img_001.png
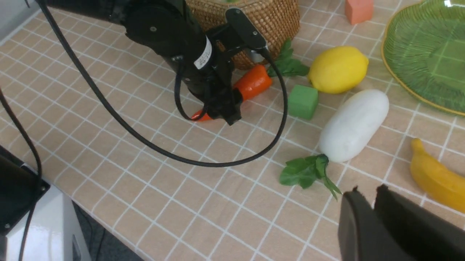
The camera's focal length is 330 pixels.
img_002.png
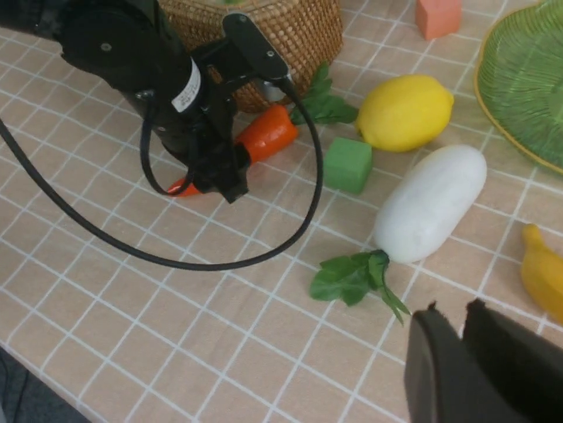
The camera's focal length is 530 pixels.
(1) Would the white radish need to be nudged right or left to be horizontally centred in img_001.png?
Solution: Left
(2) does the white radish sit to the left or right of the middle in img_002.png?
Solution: Right
